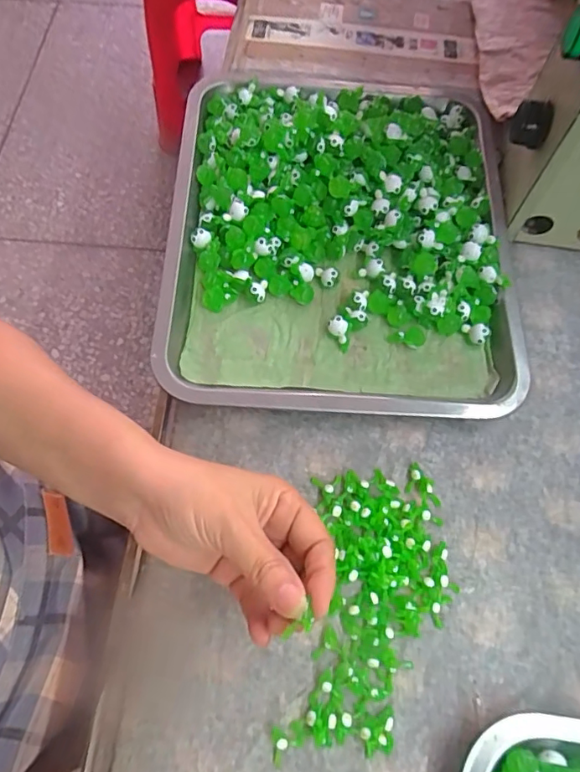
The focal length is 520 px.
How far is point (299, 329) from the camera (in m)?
0.391
